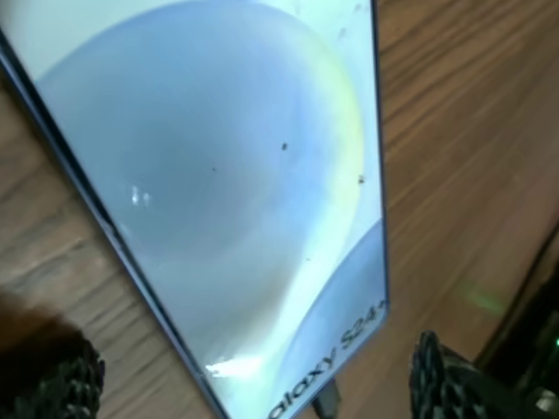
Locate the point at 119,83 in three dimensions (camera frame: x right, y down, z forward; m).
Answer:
(-0.026, -0.021, 0.073)

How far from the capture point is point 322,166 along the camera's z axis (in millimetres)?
119

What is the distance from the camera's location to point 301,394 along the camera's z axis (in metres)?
0.17

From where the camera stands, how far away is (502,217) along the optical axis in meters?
0.27

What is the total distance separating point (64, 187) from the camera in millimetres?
79

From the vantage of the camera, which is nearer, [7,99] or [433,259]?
[7,99]

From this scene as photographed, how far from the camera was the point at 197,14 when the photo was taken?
0.08m

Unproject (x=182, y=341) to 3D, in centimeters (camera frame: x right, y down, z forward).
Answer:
(-2.3, 3.2, 10.9)

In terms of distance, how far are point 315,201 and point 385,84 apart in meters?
0.04

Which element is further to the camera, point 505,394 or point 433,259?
point 433,259

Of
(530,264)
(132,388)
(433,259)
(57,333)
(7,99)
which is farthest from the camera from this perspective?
(530,264)

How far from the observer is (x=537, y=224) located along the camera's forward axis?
33.7cm

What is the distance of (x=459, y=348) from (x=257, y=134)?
284 millimetres

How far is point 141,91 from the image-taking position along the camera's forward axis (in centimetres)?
7.6

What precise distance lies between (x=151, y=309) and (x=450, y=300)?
206mm

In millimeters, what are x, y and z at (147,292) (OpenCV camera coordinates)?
(-28, 18, 96)

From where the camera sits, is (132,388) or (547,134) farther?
(547,134)

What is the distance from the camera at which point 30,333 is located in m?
0.09

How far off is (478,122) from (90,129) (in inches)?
6.56

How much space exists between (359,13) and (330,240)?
0.207 feet

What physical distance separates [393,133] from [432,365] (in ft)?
0.26

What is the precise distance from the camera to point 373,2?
11.3 cm

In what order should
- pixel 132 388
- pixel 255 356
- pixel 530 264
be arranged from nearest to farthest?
pixel 132 388
pixel 255 356
pixel 530 264
